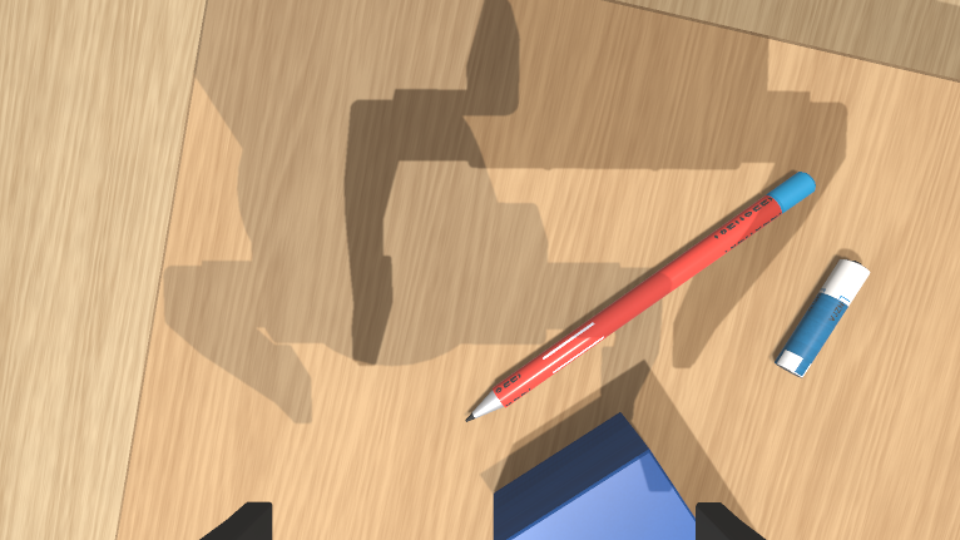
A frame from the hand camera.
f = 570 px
**Sideways distance, fingertips to the battery?**
Right: 4.7 in.

**From the wrist camera view, how far is the block from the fingertips?**
1.9 in.

**Does the end effector need a leftward or rightward shift to align with the pen?**
Right.

**Determine whether the gripper is lined up with the spot at pixel column 196, row 506 to a tolerance of 2 in.**
No.

**What's the horizontal offset of the spot at pixel column 278, row 19 from the tool tip in this view?**
Left: 2.9 in.

**How much left-right adjustment before the fingers are lined up with the spot at pixel column 633, row 409?**
Right: 2.2 in.

